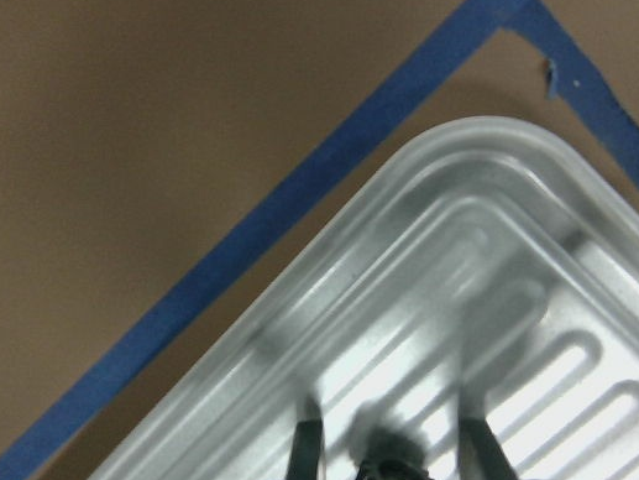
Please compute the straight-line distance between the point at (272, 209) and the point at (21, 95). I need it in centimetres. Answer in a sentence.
Between the point at (272, 209) and the point at (21, 95), the distance is 6.6 cm.
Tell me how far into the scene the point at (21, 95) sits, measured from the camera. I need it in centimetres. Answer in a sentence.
Relative to the camera, the point at (21, 95) sits at a depth of 14.3 cm.
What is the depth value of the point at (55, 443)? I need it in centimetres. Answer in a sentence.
The point at (55, 443) has a depth from the camera of 16.5 cm.
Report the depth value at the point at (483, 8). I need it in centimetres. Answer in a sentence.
The camera depth at the point at (483, 8) is 12.8 cm.
